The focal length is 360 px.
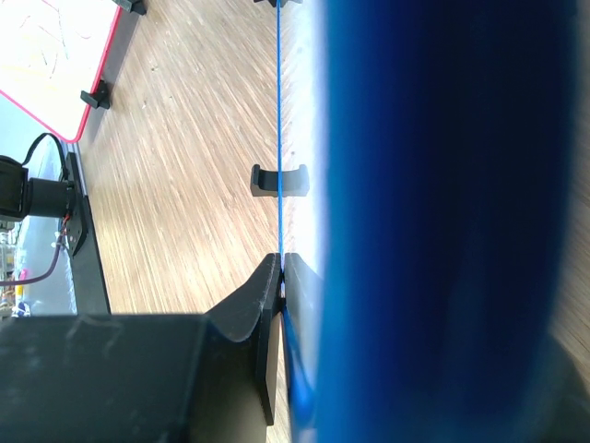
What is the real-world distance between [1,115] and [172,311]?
0.720 metres

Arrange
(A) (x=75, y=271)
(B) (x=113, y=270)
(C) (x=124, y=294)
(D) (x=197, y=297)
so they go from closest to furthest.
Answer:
(D) (x=197, y=297) → (C) (x=124, y=294) → (B) (x=113, y=270) → (A) (x=75, y=271)

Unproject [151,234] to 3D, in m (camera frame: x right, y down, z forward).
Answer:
(-0.160, 0.015, 0.398)

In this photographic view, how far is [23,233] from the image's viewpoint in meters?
0.839

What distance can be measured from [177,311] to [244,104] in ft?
0.663

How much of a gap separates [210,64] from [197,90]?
0.029 m

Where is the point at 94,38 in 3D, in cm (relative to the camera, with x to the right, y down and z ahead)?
(-28.0, -25.3, 49.5)

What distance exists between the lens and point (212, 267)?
30.7 cm

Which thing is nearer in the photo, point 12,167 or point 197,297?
point 197,297

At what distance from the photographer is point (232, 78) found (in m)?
0.309

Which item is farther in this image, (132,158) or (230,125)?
(132,158)

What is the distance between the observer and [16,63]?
1.786 feet

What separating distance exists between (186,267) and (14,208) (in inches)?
14.90

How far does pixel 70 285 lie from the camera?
0.599 m

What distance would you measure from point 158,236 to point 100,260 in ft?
0.628

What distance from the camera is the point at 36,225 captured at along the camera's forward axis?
0.773 meters

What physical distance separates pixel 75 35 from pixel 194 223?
1.243 ft

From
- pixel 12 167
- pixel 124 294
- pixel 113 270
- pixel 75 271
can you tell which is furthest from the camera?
pixel 75 271

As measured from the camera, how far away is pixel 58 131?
0.572 m

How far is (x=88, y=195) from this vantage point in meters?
0.587

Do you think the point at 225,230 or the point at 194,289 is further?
the point at 194,289

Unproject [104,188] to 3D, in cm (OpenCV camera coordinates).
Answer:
(-28.2, -4.8, 52.8)

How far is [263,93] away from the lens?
277 mm
